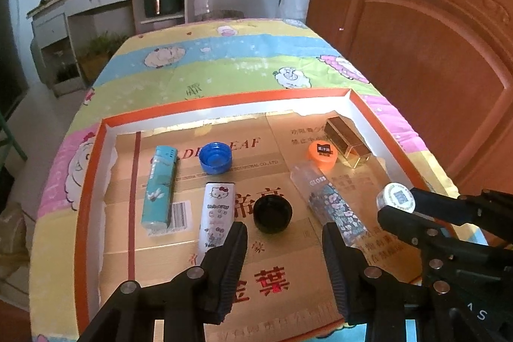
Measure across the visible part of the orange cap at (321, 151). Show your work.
Physical size ≈ 3.0 cm
Endpoints: (312, 142), (334, 164)
Size in pixels = √((334 - 312)² + (164 - 142)²) = 31 px
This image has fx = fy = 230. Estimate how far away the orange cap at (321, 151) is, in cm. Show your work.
Distance = focal length × physical size / size in pixels = 230 × 3.0 / 31 = 22.3 cm
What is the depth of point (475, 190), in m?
0.413
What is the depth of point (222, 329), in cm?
11.5
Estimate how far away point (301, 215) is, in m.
0.188
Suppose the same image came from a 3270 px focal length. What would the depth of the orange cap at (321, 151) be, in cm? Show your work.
Distance = focal length × physical size / size in pixels = 3270 × 3.0 / 31 = 316.5 cm
